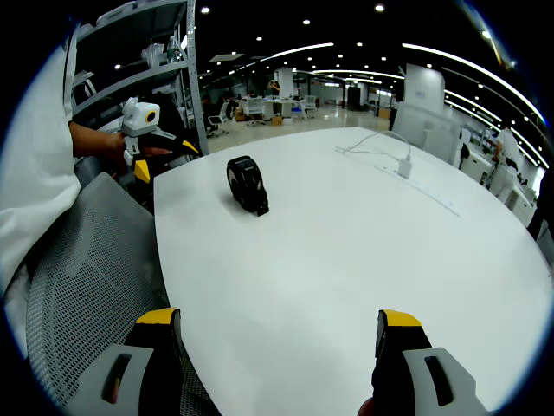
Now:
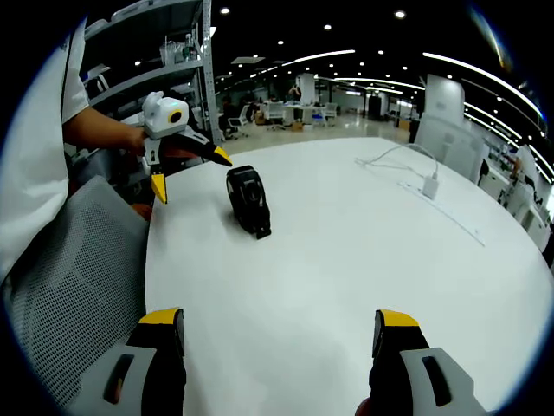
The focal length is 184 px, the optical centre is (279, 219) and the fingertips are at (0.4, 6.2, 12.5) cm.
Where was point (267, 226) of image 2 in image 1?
[265, 205]
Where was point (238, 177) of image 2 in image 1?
[238, 165]
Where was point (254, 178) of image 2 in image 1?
[253, 166]
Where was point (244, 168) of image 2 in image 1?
[242, 158]
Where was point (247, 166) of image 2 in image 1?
[245, 156]
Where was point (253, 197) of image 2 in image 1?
[253, 180]
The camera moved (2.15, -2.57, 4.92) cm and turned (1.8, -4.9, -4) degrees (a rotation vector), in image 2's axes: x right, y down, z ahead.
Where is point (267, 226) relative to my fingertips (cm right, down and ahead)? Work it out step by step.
Match in image 1: (265, 205)
Lens distortion: small
Without the rotation = (265, 205) rotated by (-1.8, 4.9, 4) degrees = (282, 210)
Disparity in y = 210 - 226 = -16 px
Pixels from centre = 210 - 219 = -9 px
Depth = (focal length × move down - pixels from centre × move ahead) / disparity = (184 × (-2.57) - (-9) × 4.92) / (-16) = (-472.88 - (-44.28)) / (-16) = -428.6 / (-16) = 26.8 cm
Right of the camera = (x - centre x) × depth / focal length = (267 - 279) × 26.8 / 184 = -1.7 cm
Down from the camera = (y - centre y) × depth / focal length = (226 - 219) × 26.8 / 184 = 1.0 cm
Offset = (right, down, depth) - fingertips = (-1.7, 1.0, 26.8) - (0.4, 6.2, 12.5) = (-2.1, -5.2, 14.3) cm
Is that point where the fingertips would close? no
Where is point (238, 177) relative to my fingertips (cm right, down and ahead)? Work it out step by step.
Match in image 1: (238, 165)
Lens distortion: small
Without the rotation = (238, 165) rotated by (-1.8, 4.9, 4) degrees = (258, 170)
Disparity in x = 258 - 238 = 20 px
Pixels from centre = 258 - 279 = -21 px
Depth = (focal length × move right - pixels from centre × move ahead) / disparity = (184 × 2.15 - (-21) × 4.92) / 20 = (395.6 - (-103.32)) / 20 = 498.92 / 20 = 24.9 cm
Right of the camera ≈ -5.8 cm
Down from the camera ≈ -6.0 cm
Offset = (right, down, depth) - fingertips = (-5.8, -6.0, 24.9) - (0.4, 6.2, 12.5) = (-6.2, -12.2, 12.4) cm
Is that point where the fingertips would close? no
